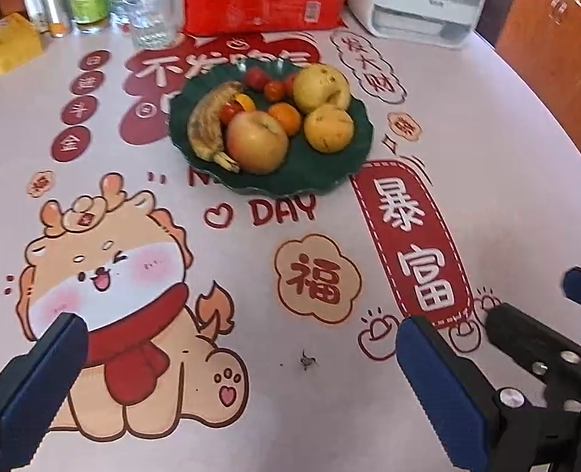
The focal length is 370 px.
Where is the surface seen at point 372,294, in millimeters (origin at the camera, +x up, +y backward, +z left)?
(-55, -333, -77)

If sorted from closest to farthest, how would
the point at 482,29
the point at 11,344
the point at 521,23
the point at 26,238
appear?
the point at 11,344 < the point at 26,238 < the point at 521,23 < the point at 482,29

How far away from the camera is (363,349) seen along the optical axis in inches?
11.97

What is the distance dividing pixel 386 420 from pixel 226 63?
19.64 inches

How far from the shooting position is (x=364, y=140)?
0.409 m

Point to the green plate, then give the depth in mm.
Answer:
(354, 161), 391 mm

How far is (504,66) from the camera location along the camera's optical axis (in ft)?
2.150

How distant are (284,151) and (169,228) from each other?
0.136 meters

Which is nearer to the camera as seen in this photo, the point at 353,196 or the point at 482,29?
the point at 353,196

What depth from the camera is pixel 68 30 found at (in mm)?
516

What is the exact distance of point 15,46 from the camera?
0.434 meters

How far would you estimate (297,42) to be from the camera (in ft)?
1.831

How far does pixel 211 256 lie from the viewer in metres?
0.330

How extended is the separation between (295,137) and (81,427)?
1.206ft

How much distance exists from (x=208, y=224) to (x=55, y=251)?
0.514ft

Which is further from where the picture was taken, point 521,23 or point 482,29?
point 482,29

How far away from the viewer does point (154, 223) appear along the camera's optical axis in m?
0.339

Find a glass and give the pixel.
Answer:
(152, 19)

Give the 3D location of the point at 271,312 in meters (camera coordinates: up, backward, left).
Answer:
(-0.066, -0.310, 0.015)
